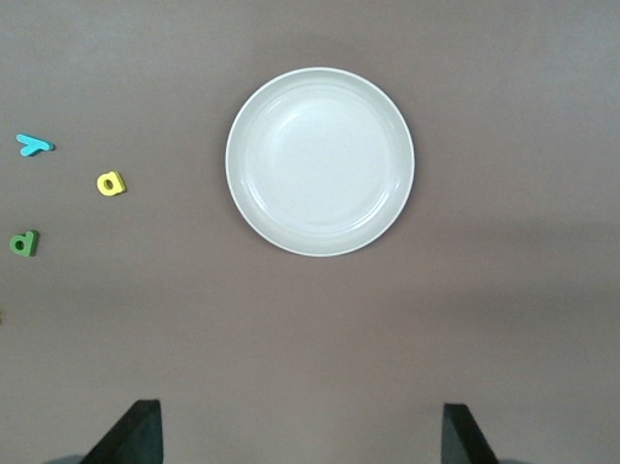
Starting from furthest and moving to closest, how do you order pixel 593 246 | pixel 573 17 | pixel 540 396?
pixel 540 396 → pixel 593 246 → pixel 573 17

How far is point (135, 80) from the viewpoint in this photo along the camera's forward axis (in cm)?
51.6

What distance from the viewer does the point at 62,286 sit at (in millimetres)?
579

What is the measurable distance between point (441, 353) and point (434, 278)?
98mm

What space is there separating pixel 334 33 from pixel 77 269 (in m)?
0.40

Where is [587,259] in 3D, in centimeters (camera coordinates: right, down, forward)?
(32.0, 3.2, 53.1)

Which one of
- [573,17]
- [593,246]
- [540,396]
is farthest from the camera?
[540,396]

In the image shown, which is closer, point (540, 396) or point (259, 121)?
point (259, 121)

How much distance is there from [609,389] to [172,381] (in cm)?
54.6

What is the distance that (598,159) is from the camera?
50.5cm

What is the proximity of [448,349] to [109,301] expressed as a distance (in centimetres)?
41.2

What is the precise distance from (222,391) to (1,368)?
0.906 ft

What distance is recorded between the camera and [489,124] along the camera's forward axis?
0.50 metres

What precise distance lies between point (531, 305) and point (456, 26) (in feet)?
1.07

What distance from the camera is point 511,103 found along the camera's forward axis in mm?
497

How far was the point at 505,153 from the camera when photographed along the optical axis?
510 millimetres

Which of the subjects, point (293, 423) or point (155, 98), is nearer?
point (155, 98)

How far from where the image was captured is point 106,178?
0.54m

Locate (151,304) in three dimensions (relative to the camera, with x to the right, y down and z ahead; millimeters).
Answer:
(-188, 86, 578)

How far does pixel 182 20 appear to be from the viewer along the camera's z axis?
1.634 ft

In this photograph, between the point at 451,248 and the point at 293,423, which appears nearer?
the point at 451,248

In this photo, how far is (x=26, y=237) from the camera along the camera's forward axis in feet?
1.84

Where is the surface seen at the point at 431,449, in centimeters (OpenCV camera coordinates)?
(15.8, 28.3, 60.3)
